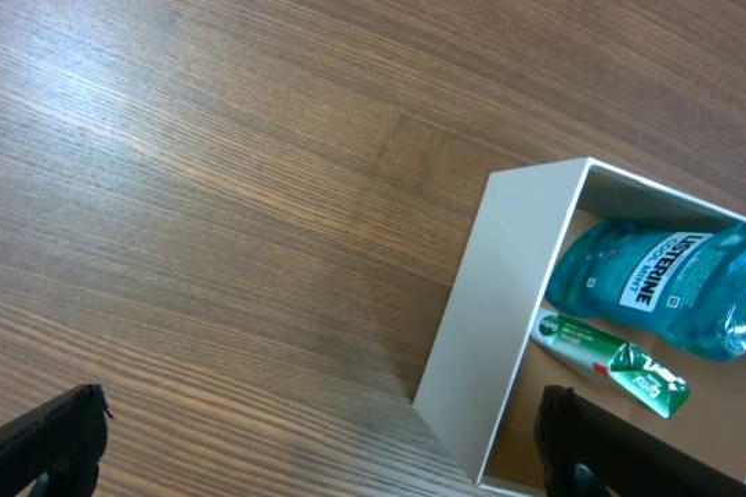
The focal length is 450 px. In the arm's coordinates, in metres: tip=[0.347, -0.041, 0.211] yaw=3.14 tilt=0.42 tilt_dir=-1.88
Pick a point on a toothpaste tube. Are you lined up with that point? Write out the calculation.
Toothpaste tube: at (586, 345)
Going straight down, the gripper lands at: (278, 279)
Offset right in the image ≈ 0.185 m
Offset up in the image ≈ -0.034 m
Image right, in the arm's axes = (cos(yaw), sin(yaw)) = (cos(3.14), sin(3.14)) = (-1.000, 0.002)
Image up, in the arm's axes = (-sin(yaw), cos(yaw)) = (-0.002, -1.000)
Move = offset right × image right + offset up × image up = 0.185 × (-1.000, 0.002) + (-0.034) × (-0.002, -1.000) = (-0.185, 0.034) m
New position = tip + move = (0.347, -0.041) + (-0.185, 0.034) = (0.162, -0.007) m
Length of the move = √((-0.185)² + 0.034²) = 0.188 m
Lined up (within 0.02 m)? 0.188 ≥ 0.02, so no
